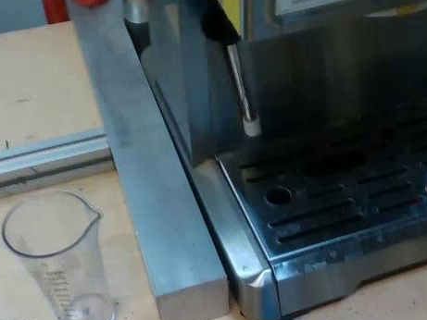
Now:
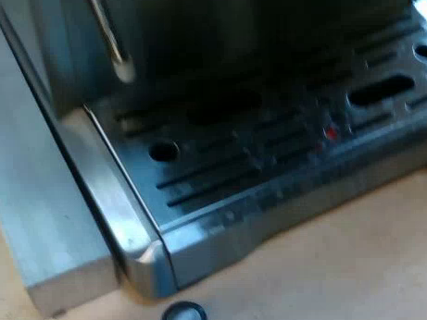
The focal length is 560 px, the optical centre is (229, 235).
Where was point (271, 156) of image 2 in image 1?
[375, 206]
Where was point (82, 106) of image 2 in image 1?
[214, 157]
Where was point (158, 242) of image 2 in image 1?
[268, 270]
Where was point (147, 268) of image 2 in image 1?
[256, 292]
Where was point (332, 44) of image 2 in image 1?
out of view
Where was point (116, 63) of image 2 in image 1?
[245, 121]
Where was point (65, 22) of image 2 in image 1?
[209, 87]
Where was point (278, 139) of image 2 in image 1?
[382, 192]
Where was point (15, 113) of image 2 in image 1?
[158, 160]
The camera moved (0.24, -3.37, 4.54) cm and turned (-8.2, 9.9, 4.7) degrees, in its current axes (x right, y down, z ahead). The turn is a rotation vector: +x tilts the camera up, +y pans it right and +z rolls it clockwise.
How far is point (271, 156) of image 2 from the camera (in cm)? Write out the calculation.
In image 1: (375, 206)
Lens distortion: small
Without the rotation = (375, 206) rotated by (8.2, -9.9, -4.7) degrees = (271, 119)
Parallax in y = 119 - 156 = -37 px
Pixels from centre = 119 - 235 = -116 px
Depth = (focal length * move down - pixels from centre * move ahead) / parallax = (560 * (-3.37) - (-116) * 4.54) / (-37) = (-1887.2 - (-526.64)) / (-37) = -1360.56 / (-37) = 36.8 cm
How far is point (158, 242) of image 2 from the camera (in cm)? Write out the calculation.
In image 1: (268, 270)
Lens distortion: small
Without the rotation = (268, 270) rotated by (8.2, -9.9, -4.7) degrees = (170, 190)
Parallax in y = 190 - 242 = -52 px
Pixels from centre = 190 - 235 = -45 px
Depth = (focal length * move down - pixels from centre * move ahead) / parallax = (560 * (-3.37) - (-45) * 4.54) / (-52) = (-1887.2 - (-204.3)) / (-52) = -1682.9 / (-52) = 32.4 cm
